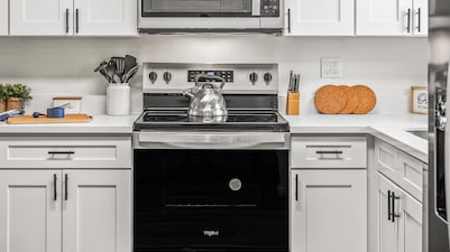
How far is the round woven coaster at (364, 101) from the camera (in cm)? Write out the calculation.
Opposite edges: (363, 84), (363, 114)
Real span ≈ 16.9 cm
Apparent span = 114 − 84 = 30 px
Focal length ≈ 640 px
Depth = focal length × real span / apparent span = 640 × 16.9 / 30 = 360.5 cm
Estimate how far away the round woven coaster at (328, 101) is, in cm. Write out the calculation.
Opposite edges: (313, 99), (347, 99)
Real span ≈ 19.4 cm
Apparent span = 347 − 313 = 34 px
Depth = focal length × real span / apparent span = 640 × 19.4 / 34 = 365.2 cm
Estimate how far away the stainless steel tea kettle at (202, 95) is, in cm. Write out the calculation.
Opposite edges: (205, 74), (205, 121)
Real span ≈ 25.0 cm
Apparent span = 121 − 74 = 47 px
Depth = focal length × real span / apparent span = 640 × 25.0 / 47 = 340.4 cm
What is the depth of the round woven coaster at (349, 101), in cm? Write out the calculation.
Opposite edges: (353, 86), (348, 114)
Real span ≈ 16.5 cm
Apparent span = √((353 − 348)² + (114 − 86)²) = 28 px
Depth = focal length × real span / apparent span = 640 × 16.5 / 28 = 377.1 cm
